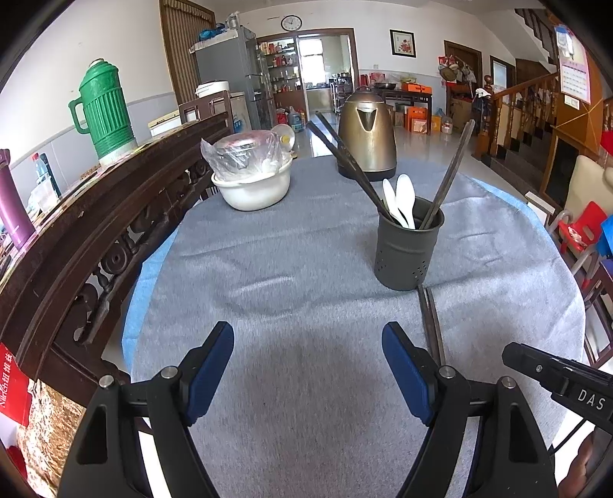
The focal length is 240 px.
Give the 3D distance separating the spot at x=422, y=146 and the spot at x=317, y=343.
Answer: About 324.5 cm, straight-line.
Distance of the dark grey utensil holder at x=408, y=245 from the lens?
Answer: Around 23.9 cm.
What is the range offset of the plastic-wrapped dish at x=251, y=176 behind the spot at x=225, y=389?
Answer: Looks like 19.8 cm.
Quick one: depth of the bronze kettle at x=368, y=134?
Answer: About 45.8 cm from the camera.
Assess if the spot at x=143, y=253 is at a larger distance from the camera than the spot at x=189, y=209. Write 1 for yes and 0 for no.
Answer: 0
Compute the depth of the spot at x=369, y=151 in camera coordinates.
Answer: The depth is 48.5 cm.
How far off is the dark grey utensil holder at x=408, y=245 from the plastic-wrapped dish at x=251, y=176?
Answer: Around 31.5 cm.
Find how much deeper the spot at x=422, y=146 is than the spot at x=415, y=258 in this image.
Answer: The spot at x=422, y=146 sits 234.5 cm further back.
